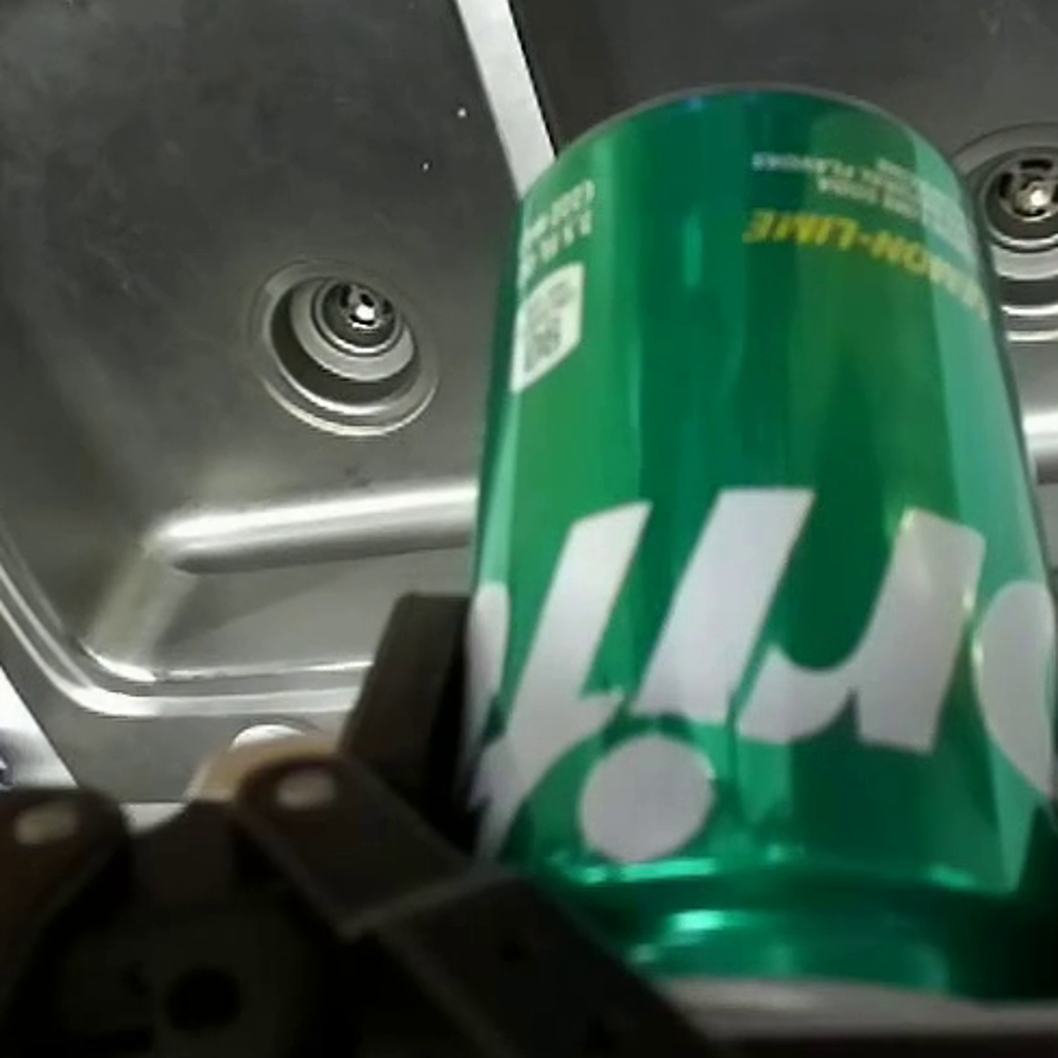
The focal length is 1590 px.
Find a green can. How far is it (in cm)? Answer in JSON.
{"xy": [771, 712], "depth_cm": 11.7}
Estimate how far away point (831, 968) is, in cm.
10.8
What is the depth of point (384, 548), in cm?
93.9
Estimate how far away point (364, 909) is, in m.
0.105
